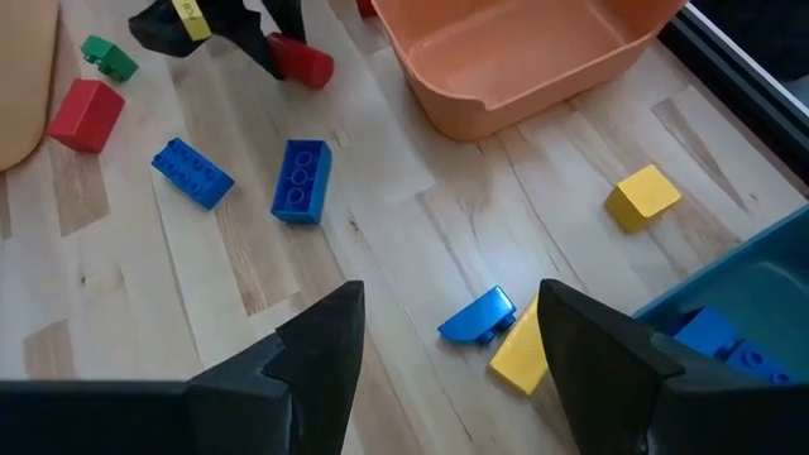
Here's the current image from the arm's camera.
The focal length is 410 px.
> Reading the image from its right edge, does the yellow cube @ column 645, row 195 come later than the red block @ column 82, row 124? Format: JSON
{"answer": "no"}
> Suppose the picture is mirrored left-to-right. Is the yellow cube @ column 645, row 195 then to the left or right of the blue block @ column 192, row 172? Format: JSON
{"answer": "left"}
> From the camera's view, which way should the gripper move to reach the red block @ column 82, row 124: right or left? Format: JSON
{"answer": "left"}
